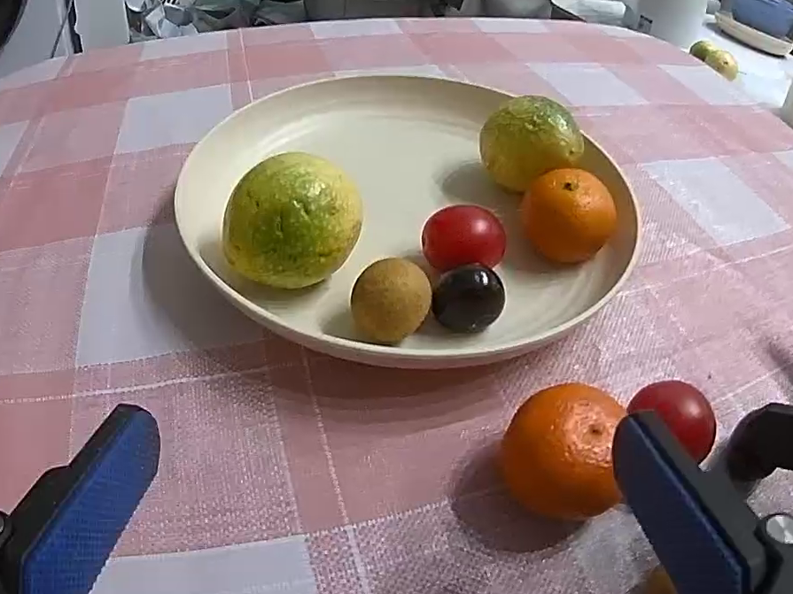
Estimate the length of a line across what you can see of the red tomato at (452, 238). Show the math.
Physical size ~ 3.2 cm
Opposite edges: (422, 241), (505, 233)
Apparent size = sqrt((505 - 422)**2 + (241 - 233)**2) = 83 px
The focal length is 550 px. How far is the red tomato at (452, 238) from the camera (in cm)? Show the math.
Distance = focal length * physical size / apparent size = 550 * 3.2 / 83 = 21.2 cm
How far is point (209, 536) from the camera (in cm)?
13.3
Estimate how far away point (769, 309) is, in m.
0.209
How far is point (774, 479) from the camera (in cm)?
14.4
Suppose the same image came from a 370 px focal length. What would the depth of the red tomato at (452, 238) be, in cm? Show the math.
Distance = focal length * physical size / apparent size = 370 * 3.2 / 83 = 14.3 cm
